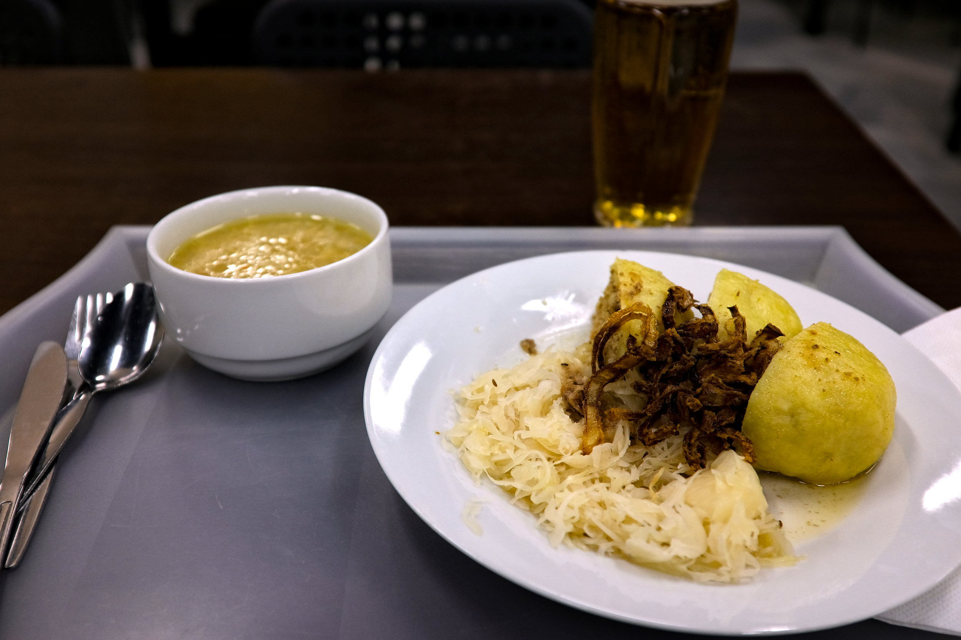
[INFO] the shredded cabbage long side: 15.7 centimetres
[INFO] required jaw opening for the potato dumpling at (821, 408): 6.5 centimetres
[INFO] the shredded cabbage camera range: 42.3 centimetres
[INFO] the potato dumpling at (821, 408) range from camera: 41.3 centimetres
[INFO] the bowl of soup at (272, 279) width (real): 11.6 centimetres
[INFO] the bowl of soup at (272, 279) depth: 44.7 centimetres
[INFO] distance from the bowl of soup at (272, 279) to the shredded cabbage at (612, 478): 17.8 centimetres
